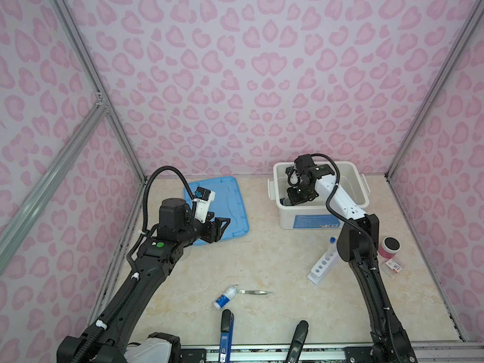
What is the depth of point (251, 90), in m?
0.956
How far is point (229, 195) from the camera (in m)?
1.149
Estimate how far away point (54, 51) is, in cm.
73.7
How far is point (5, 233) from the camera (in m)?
0.574
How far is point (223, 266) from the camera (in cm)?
94.0
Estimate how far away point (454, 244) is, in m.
0.898
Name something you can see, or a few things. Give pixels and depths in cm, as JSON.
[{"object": "aluminium base rail", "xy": [434, 358], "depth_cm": 75.6}, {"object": "aluminium diagonal frame bar", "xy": [99, 109], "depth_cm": 89.5}, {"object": "white test tube rack", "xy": [317, 272], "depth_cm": 87.7}, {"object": "blue black stapler", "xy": [227, 316], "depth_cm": 78.5}]
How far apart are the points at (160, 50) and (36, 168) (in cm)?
51.5
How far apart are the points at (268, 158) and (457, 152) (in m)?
0.692
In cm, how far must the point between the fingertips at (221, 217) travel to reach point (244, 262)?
24.4
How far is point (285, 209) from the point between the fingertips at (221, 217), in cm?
24.6
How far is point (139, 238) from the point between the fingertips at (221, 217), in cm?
25.3
